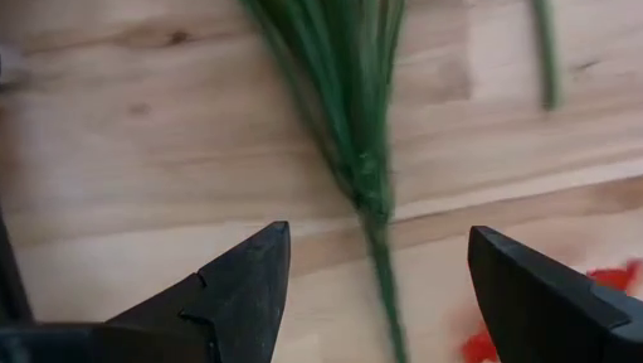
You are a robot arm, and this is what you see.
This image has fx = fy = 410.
<question>Is the gap between the camera and the surface at (x=427, y=25) smaller than 300 millimetres? True or false?</question>
<answer>True</answer>
<question>Tell me the distance from the viewpoint to the surface at (x=137, y=243). Answer in millimeters. Roughly is fine.</question>
<answer>Approx. 171 millimetres</answer>
<question>Quick one: depth of the surface at (x=267, y=98), in millimeters? Roughly is fine.</question>
<answer>Approx. 163 millimetres</answer>
<question>Report the depth value at the surface at (x=371, y=106). Answer in millimeters. Roughly is fine.</question>
<answer>Approx. 163 millimetres</answer>
<question>i need the depth for the surface at (x=53, y=310)
Answer in millimeters. Roughly is fine.</question>
<answer>Approx. 173 millimetres</answer>
<question>need distance the surface at (x=137, y=243) to the surface at (x=427, y=25)
Answer in millimeters. Roughly is fine.</question>
<answer>Approx. 148 millimetres</answer>
<question>What's the as-the-crow-flies distance from the surface at (x=53, y=310) to the surface at (x=203, y=125), in millimeters? Roughly is fine.</question>
<answer>Approx. 99 millimetres</answer>
<question>how far is it the surface at (x=404, y=110) to the surface at (x=267, y=98)
Answer in millimeters. Roughly is fine.</question>
<answer>Approx. 57 millimetres</answer>
